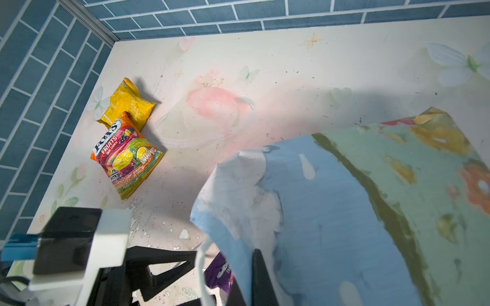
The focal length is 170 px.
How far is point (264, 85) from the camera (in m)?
0.375
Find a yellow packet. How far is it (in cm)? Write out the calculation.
Location: (126, 100)
Edges: (110, 98), (145, 122)
Size in pixels = sqrt((145 - 110)**2 + (122 - 98)**2) = 42 px
Actual size ~ 10.9 cm
Depth = focal length * actual size / size in pixels = 170 * 10.9 / 42 = 44.1 cm
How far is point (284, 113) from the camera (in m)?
0.344
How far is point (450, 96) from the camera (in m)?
0.274
